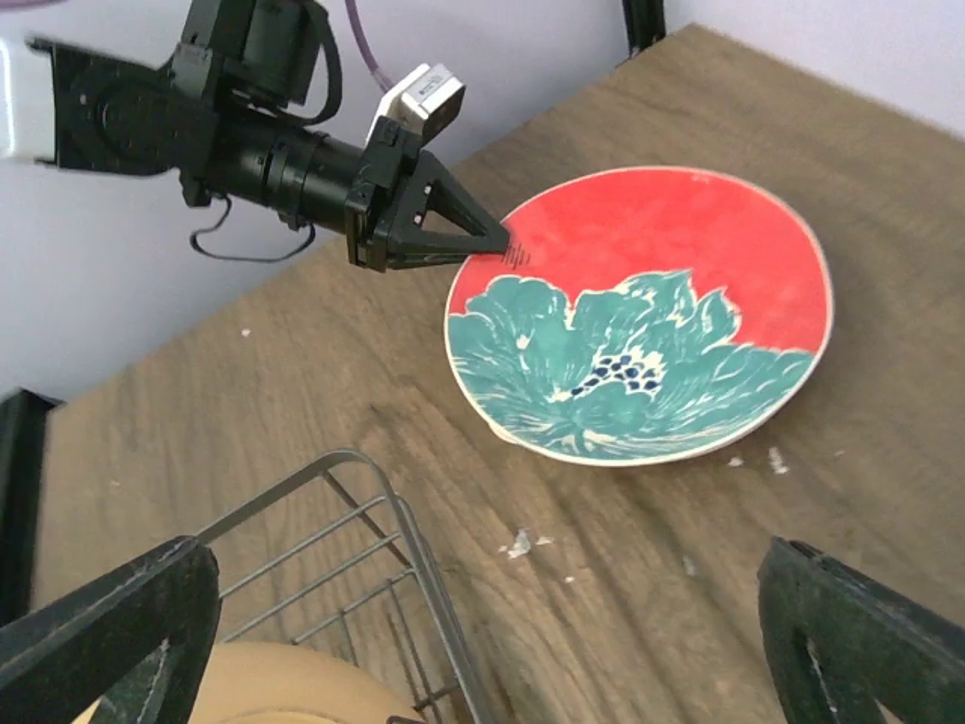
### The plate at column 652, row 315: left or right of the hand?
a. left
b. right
b

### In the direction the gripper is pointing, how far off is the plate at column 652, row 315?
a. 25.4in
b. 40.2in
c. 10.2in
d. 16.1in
c

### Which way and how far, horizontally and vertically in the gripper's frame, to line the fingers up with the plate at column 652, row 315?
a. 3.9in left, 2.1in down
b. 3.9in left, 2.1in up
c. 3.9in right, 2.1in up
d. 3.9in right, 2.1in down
d

